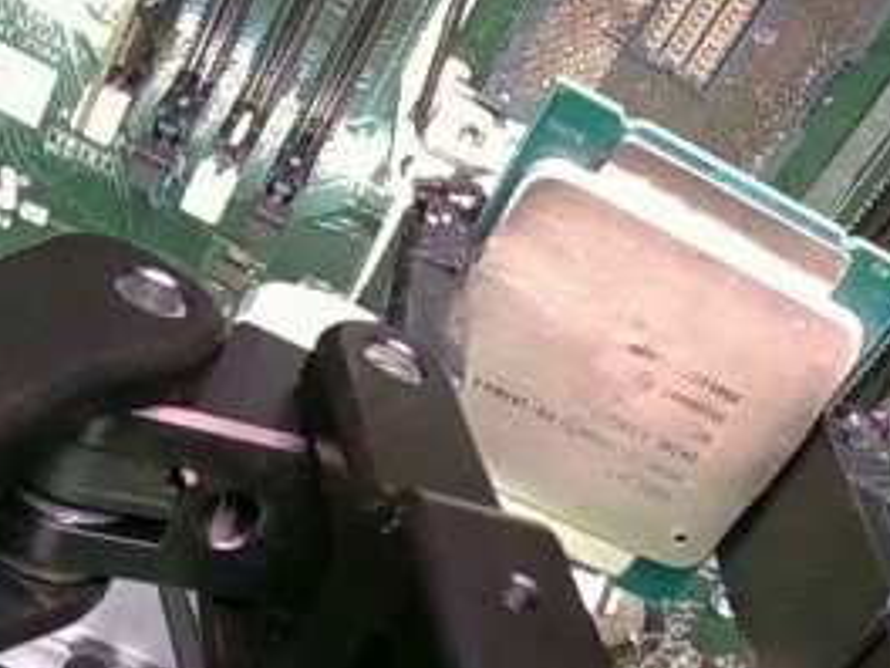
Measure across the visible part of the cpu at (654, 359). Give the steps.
True size ≈ 4.3 cm
Edges: (472, 256), (801, 442)
Apparent size = √((801 - 472)² + (442 - 256)²) = 378 px
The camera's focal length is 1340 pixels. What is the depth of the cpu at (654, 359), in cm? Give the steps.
Depth = focal length · true size / apparent size = 1340 · 4.3 / 378 = 15.2 cm
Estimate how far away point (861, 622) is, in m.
0.133
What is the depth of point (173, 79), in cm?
21.8
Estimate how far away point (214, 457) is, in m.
0.105
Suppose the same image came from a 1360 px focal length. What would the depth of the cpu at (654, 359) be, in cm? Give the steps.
Depth = focal length · true size / apparent size = 1360 · 4.3 / 378 = 15.5 cm
